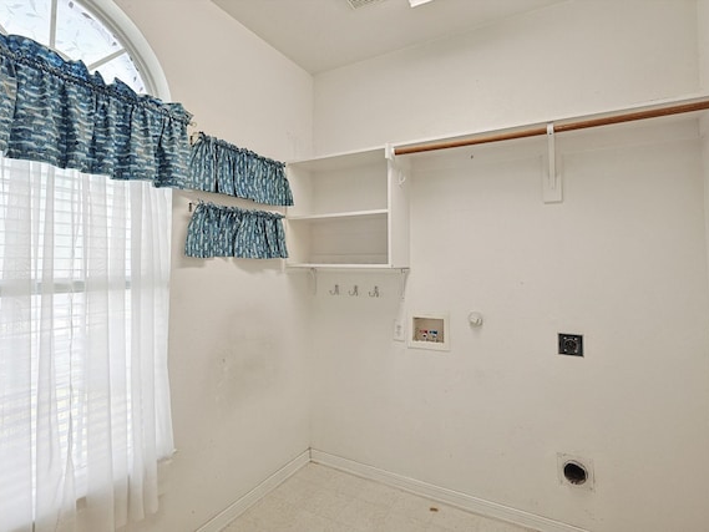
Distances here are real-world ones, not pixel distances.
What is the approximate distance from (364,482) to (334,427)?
1.32ft

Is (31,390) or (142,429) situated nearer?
(31,390)

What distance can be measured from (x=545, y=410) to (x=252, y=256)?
6.10 feet

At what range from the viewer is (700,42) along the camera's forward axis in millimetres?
1752

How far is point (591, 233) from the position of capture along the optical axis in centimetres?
197

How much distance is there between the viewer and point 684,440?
179cm

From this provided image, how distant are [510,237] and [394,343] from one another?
0.98 m

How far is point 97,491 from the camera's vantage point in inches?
56.0

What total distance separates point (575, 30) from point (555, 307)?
1.48 metres

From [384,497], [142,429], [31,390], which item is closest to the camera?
[31,390]

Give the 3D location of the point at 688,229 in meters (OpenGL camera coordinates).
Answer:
(1.57, 0.17, -1.80)

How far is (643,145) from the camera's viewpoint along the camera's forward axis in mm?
1877

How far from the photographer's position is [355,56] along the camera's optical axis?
258cm

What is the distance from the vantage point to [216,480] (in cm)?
201

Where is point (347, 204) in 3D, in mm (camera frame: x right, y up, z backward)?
(-57, 435, -2656)

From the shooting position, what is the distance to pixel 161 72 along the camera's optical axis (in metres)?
1.76

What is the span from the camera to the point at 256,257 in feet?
7.29

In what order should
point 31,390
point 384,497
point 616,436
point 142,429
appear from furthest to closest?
point 384,497 > point 616,436 > point 142,429 > point 31,390

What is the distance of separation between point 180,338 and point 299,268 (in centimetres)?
98

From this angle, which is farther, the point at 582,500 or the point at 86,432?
the point at 582,500

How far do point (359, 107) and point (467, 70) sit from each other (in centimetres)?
75

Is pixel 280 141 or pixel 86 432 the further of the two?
pixel 280 141

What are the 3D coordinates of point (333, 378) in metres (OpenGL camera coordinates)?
(-0.16, -0.82, -2.71)
